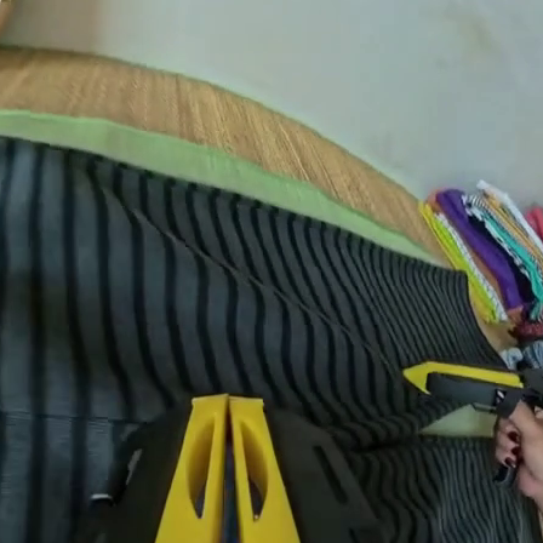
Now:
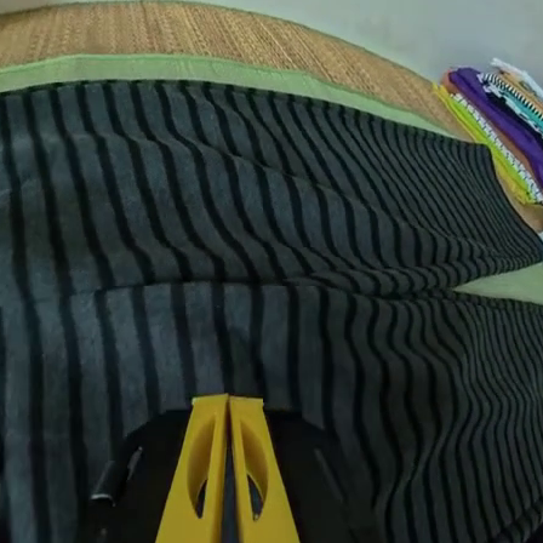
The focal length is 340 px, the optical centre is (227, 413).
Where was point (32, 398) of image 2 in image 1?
[31, 525]
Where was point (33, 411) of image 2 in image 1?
[31, 540]
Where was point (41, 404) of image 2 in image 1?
[42, 534]
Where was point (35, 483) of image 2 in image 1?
out of view
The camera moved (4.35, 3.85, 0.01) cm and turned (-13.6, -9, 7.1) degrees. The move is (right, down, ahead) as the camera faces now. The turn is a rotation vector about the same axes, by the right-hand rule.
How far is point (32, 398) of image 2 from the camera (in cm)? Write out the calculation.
Same point in image 1: (31, 525)
Lens distortion: too large to triangulate
Estimated depth ≈ 18.1 cm
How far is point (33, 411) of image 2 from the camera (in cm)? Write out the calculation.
Same point in image 1: (31, 540)
Lens distortion: too large to triangulate
Estimated depth ≈ 18.0 cm
